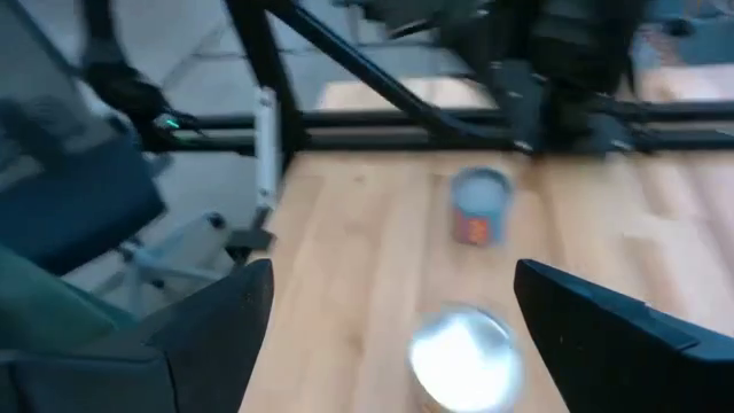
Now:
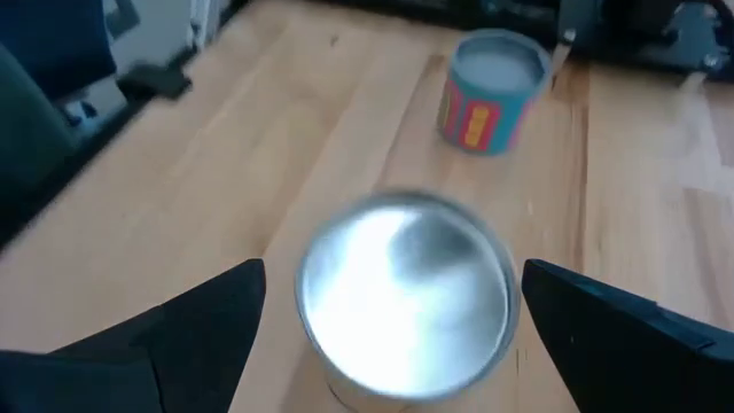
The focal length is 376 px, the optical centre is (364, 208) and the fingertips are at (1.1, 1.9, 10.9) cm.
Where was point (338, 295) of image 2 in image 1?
[437, 368]
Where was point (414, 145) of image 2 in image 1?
[437, 250]
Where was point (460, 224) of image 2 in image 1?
[490, 323]
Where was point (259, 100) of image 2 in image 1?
[324, 239]
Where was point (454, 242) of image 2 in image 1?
[492, 336]
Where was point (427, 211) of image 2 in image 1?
[470, 316]
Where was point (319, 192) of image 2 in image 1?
[385, 297]
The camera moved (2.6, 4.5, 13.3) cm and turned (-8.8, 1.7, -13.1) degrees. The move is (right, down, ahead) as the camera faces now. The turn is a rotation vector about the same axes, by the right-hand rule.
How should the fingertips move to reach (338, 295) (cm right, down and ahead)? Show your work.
In image 1: (437, 368)
Lens distortion: small
Without the rotation = (437, 368) rotated by (8.8, -1.7, 13.1) degrees = (392, 314)
Parallax in x = 392 - 338 = 54 px
Pixels from centre = 392 - 364 = 28 px
Depth = (focal length * move right - pixels from centre * move ahead) / parallax = (376 * 2.6 - 28 * 13.3) / 54 = (977.6 - 372.4) / 54 = 605.2 / 54 = 11.2 cm
Right of the camera = (x - centre x) * depth / focal length = (338 - 364) * 11.2 / 376 = -0.8 cm
Down from the camera = (y - centre y) * depth / focal length = (295 - 208) * 11.2 / 376 = 2.6 cm
Offset = (right, down, depth) - fingertips = (-0.8, 2.6, 11.2) - (1.1, 1.9, 10.9) = (-1.9, 0.7, 0.3) cm
Between the fingers? yes
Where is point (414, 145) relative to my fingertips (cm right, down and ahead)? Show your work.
In image 1: (437, 250)
Lens distortion: small
Without the rotation = (437, 250) rotated by (8.8, -1.7, 13.1) degrees = (420, 206)
Parallax in y = 206 - 145 = 61 px
Pixels from centre = 206 - 208 = -2 px
Depth = (focal length * move down - pixels from centre * move ahead) / parallax = (376 * 4.5 - (-2) * 13.3) / 61 = (1692 - (-26.6)) / 61 = 1718.6 / 61 = 28.2 cm
Right of the camera = (x - centre x) * depth / focal length = (414 - 364) * 28.2 / 376 = 3.8 cm
Down from the camera = (y - centre y) * depth / focal length = (145 - 208) * 28.2 / 376 = -4.7 cm
Offset = (right, down, depth) - fingertips = (3.8, -4.7, 28.2) - (1.1, 1.9, 10.9) = (2.7, -6.6, 17.3) cm
Between the fingers? no
